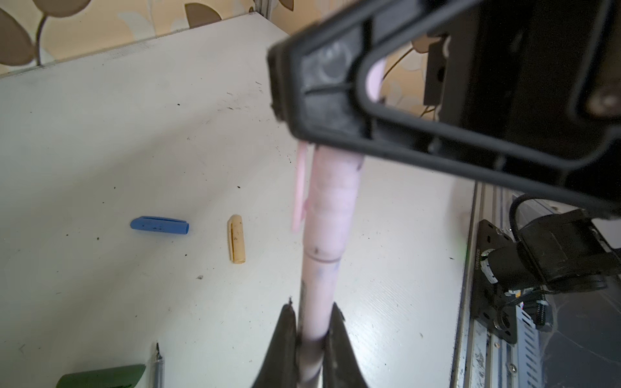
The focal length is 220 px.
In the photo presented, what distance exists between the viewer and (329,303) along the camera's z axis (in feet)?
0.231

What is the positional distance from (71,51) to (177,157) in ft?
0.896

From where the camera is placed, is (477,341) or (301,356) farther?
(477,341)

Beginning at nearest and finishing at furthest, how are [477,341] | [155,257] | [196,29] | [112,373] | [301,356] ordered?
[301,356], [112,373], [155,257], [477,341], [196,29]

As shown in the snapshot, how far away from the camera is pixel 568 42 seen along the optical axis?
47 millimetres

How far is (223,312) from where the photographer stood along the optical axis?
0.239 m

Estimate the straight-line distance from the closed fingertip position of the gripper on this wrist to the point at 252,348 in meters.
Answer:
0.182

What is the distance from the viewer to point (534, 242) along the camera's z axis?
0.986ft

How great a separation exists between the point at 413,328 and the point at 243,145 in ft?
1.173

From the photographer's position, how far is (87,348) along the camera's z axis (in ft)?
0.641

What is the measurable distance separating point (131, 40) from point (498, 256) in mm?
754

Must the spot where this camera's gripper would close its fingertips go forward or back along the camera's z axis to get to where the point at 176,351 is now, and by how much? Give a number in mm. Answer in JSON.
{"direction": "forward", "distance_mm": 118}

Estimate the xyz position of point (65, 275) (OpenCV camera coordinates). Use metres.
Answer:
(-0.244, 0.076, 0.215)

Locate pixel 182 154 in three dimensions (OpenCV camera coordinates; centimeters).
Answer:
(-18.8, -5.3, 31.9)

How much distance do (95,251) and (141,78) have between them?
0.924ft

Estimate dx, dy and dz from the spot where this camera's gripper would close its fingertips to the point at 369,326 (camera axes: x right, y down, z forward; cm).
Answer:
(7.6, 10.8, 18.3)

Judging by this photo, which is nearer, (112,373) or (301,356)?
(301,356)

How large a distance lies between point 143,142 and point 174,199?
101 millimetres

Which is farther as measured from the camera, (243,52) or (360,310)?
(243,52)

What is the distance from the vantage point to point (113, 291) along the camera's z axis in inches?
8.66

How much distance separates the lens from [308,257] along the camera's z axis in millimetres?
64

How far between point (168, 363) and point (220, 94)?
37.9cm

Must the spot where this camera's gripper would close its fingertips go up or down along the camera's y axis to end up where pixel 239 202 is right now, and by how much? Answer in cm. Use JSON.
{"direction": "up", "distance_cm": 3.8}

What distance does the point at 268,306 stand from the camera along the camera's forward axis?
255 mm

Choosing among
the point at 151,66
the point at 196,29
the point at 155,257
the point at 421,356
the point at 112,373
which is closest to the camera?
the point at 112,373

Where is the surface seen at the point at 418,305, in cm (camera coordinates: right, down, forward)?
(15.5, 15.0, 31.1)

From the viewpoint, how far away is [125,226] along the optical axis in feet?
0.826
